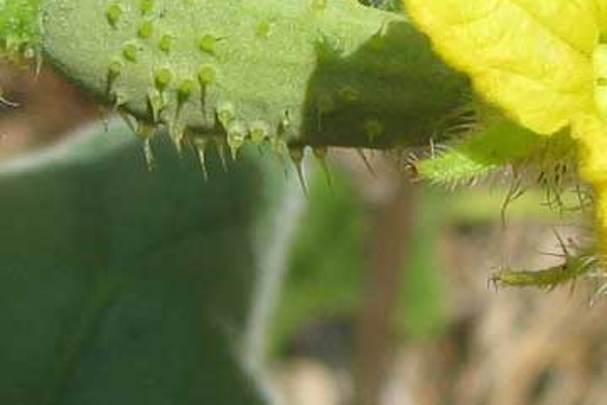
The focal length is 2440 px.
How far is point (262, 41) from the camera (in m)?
0.141
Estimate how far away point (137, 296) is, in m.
0.194
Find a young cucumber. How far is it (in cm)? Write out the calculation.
Location: (247, 58)
Opposite edges: (44, 21), (466, 102)
Size in pixels = sqrt((466 - 44)^2 + (102 - 21)^2) = 430 px
Physical size ≈ 2.5 cm
Distance from the camera = focal length * physical size / size in pixels = 2440 * 2.5 / 430 = 14.2 cm
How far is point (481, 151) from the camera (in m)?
0.135
